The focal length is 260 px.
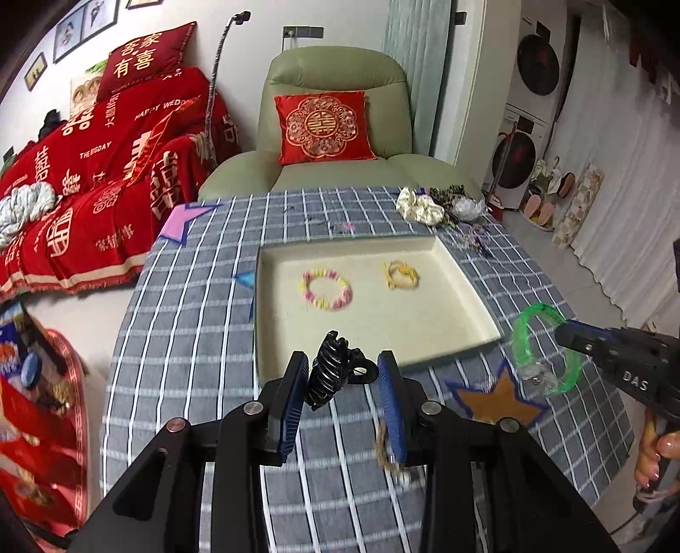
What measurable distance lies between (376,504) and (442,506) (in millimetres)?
205

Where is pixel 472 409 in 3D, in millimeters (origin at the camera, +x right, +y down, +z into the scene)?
(145, 132, 247)

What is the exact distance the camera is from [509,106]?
44.53 inches

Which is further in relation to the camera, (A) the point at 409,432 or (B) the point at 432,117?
(B) the point at 432,117

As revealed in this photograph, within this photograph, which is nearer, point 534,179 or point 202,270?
point 202,270

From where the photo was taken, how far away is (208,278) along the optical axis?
35.5 centimetres

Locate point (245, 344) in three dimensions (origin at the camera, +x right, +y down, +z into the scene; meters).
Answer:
(-0.115, 0.062, 0.289)

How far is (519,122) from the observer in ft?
4.02

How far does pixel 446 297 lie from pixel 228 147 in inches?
57.93

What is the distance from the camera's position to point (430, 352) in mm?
296

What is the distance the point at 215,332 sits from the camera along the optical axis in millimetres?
295

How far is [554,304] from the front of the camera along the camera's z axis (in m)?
0.37

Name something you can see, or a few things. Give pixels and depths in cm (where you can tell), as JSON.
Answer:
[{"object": "cream tray", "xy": [480, 306], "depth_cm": 32.2}, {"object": "yellow bracelet", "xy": [402, 276]}, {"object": "green armchair", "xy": [336, 69], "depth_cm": 94.9}, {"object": "pink-and-yellow bead bracelet", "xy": [327, 289]}]

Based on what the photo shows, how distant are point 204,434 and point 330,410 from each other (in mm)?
198

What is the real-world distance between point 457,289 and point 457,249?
0.11 m

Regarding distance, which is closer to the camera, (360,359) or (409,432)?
(409,432)

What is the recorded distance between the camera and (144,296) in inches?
12.47

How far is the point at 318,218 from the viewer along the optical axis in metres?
0.48
